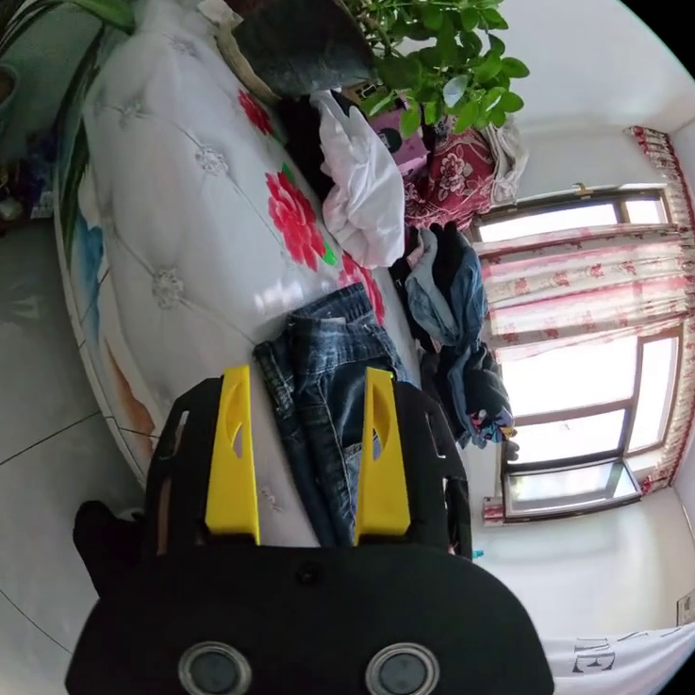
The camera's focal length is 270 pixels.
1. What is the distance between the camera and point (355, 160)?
roughly 12.5 in
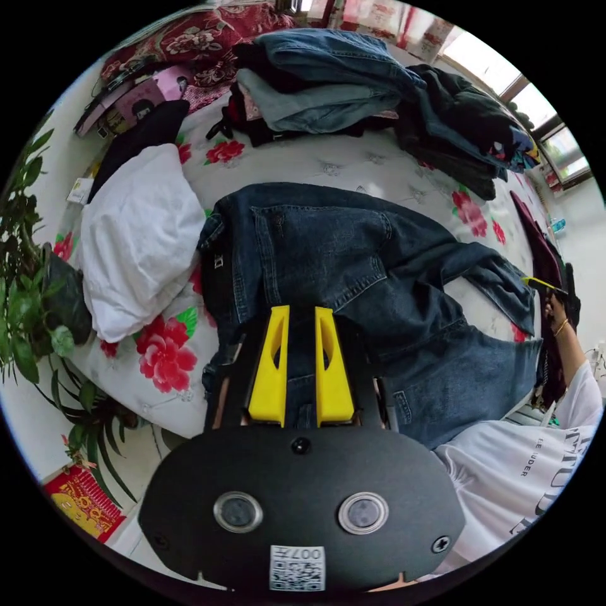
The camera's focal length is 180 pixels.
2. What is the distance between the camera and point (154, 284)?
roughly 7.1 in
